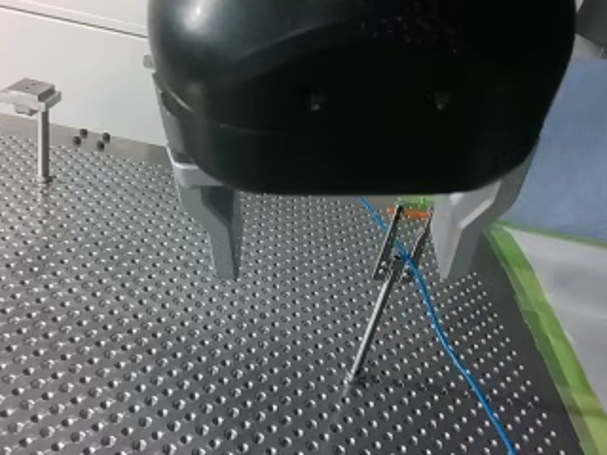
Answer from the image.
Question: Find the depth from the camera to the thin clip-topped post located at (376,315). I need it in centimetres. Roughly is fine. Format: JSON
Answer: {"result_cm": 45}

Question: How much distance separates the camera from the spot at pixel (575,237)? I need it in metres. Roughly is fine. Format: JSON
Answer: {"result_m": 0.88}

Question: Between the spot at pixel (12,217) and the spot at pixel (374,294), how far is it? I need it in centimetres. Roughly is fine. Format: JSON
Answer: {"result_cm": 38}

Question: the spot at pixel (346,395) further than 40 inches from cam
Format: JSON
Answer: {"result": false}

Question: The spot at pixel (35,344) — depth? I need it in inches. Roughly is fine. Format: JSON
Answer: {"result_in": 17}

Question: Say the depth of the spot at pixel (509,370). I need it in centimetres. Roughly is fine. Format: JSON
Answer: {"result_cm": 55}

